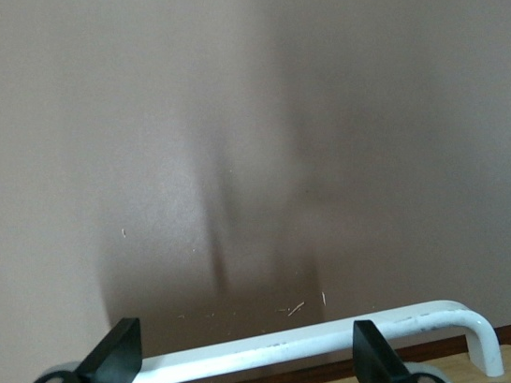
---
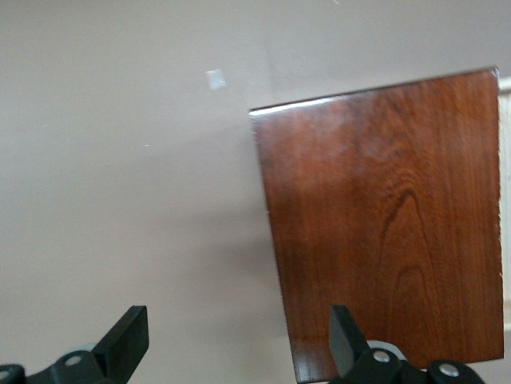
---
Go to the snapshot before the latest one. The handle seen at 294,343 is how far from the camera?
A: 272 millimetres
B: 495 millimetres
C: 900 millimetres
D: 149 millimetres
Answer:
D
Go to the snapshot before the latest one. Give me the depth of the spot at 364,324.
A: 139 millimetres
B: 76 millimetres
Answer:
A
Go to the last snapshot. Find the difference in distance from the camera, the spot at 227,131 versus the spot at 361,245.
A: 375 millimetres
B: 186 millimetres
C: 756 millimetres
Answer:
B
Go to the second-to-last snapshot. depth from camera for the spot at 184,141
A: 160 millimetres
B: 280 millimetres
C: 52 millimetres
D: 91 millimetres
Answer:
B
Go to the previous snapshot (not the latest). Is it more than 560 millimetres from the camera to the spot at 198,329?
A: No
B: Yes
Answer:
A
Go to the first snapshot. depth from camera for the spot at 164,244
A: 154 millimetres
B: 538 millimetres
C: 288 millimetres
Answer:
C
